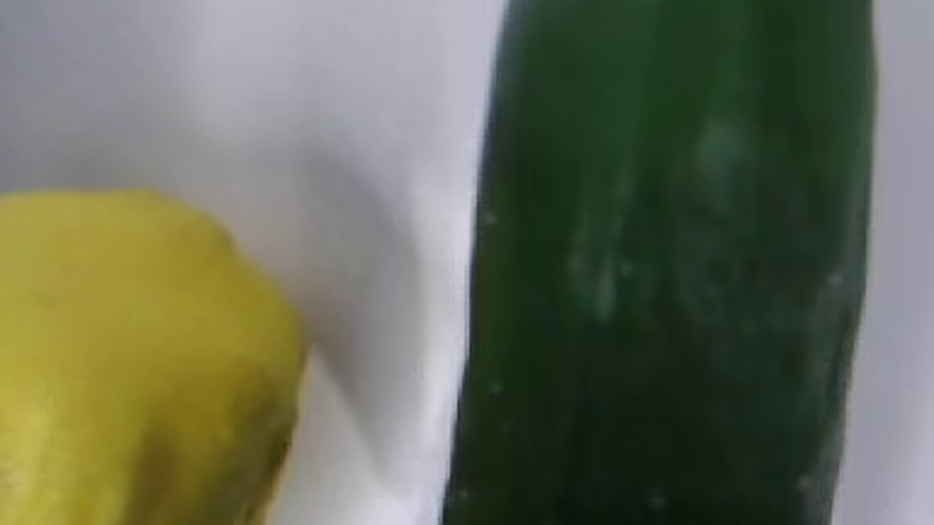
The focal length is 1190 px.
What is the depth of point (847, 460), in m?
0.136
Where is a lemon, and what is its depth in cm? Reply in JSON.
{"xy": [52, 472], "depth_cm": 10.5}
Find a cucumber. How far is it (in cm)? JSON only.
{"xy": [660, 487], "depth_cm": 9.9}
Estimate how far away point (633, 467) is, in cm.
9.8
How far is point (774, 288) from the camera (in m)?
0.098
